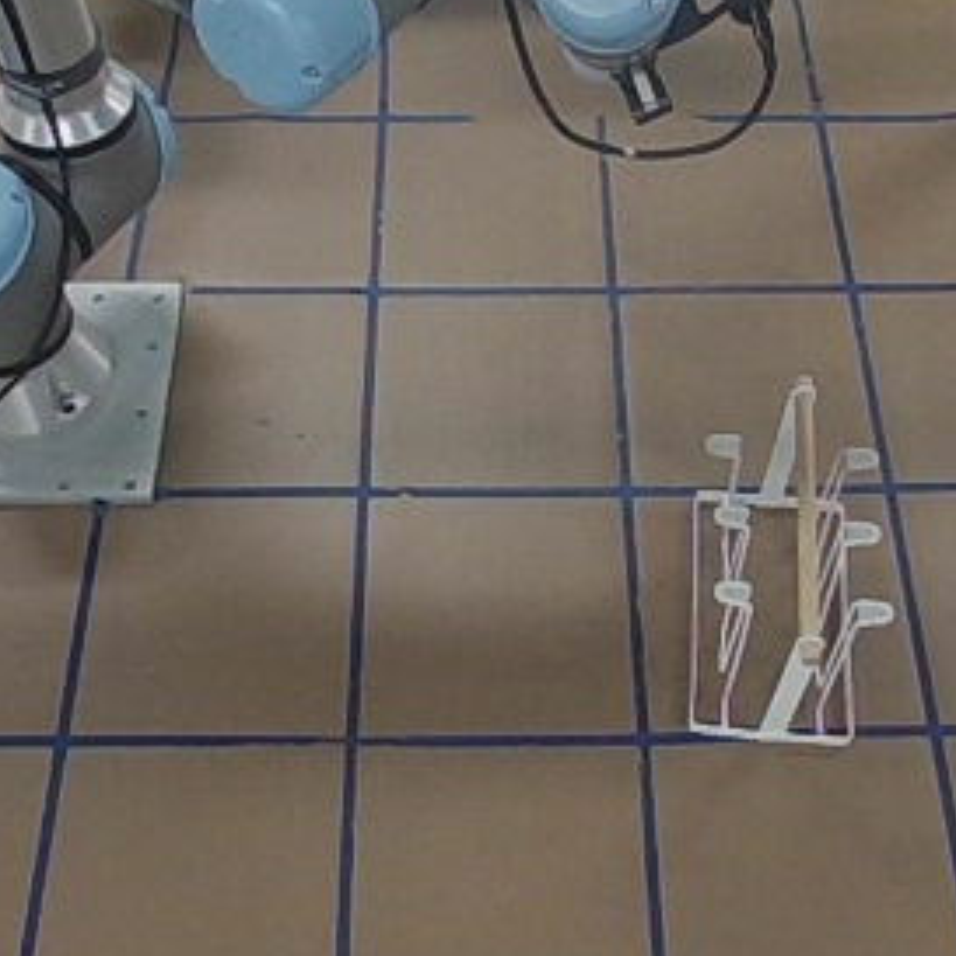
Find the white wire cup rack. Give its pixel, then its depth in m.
(768, 649), 1.085 m
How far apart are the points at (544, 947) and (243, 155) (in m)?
0.889
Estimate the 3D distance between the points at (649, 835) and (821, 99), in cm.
86.8
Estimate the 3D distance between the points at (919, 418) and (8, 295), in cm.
81.8
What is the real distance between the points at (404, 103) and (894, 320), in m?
0.586
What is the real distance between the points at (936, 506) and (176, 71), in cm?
95.2
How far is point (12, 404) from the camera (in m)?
1.146
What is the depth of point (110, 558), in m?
1.148
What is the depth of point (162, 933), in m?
0.988
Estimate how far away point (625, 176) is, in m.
1.379
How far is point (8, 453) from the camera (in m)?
1.186
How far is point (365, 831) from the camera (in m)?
1.026
